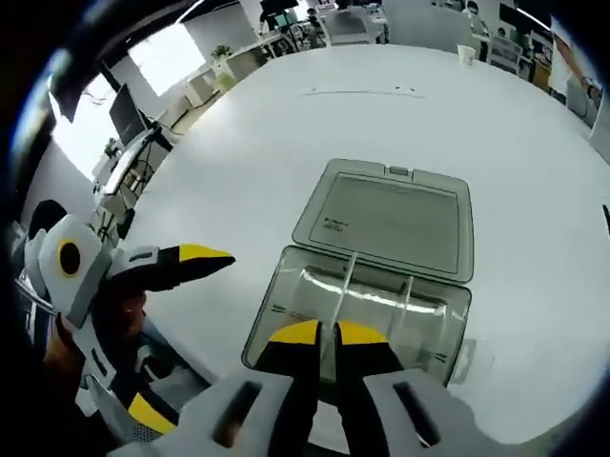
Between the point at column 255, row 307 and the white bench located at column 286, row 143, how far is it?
27 centimeters
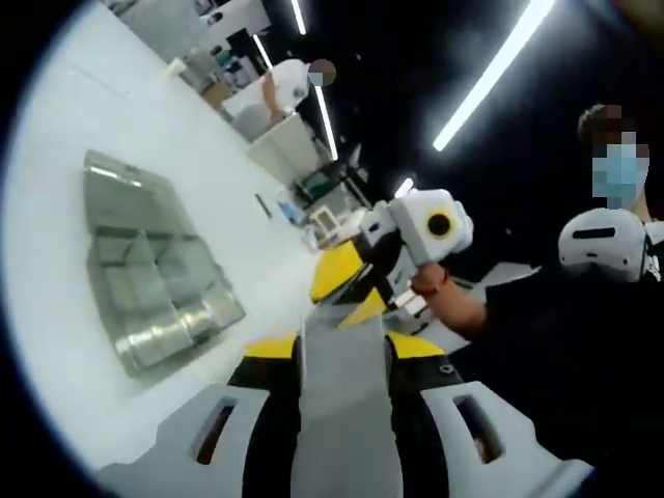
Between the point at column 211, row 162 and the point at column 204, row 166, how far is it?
7 centimeters
